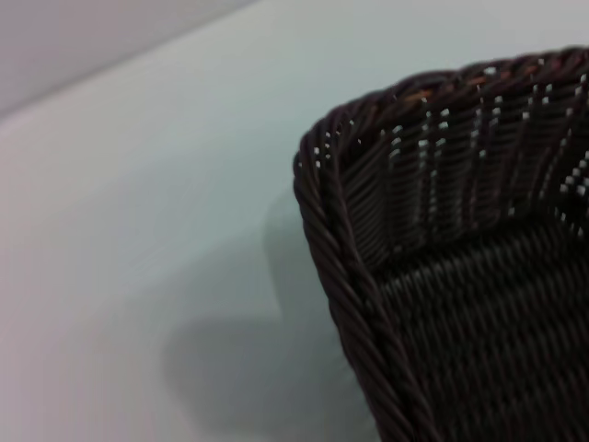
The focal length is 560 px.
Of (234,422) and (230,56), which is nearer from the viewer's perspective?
(234,422)

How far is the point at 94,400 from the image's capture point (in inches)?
14.99

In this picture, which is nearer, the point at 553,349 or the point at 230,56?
the point at 553,349

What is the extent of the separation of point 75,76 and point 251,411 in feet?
1.07

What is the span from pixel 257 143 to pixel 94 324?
0.19m

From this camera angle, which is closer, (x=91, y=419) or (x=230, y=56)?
(x=91, y=419)

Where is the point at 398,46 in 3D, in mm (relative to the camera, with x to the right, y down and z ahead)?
(97, -155, 493)

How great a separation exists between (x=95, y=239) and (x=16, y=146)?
126 millimetres

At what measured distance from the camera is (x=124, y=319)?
40.8 centimetres

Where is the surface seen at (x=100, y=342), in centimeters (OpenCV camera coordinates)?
(-13.3, 8.4, 40.1)

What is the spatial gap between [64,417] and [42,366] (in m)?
0.04

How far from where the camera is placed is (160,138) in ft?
1.56

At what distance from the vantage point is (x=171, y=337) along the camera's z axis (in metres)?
0.40

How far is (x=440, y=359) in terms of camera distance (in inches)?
14.69

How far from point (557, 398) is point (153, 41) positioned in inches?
16.86

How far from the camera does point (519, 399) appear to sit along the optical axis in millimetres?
360

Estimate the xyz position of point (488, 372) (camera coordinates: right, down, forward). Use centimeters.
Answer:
(13.0, 9.7, 36.8)

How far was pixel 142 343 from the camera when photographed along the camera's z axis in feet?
1.30

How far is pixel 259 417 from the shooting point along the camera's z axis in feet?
1.20

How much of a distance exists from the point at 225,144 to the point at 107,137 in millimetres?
104

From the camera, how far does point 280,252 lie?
16.61 inches
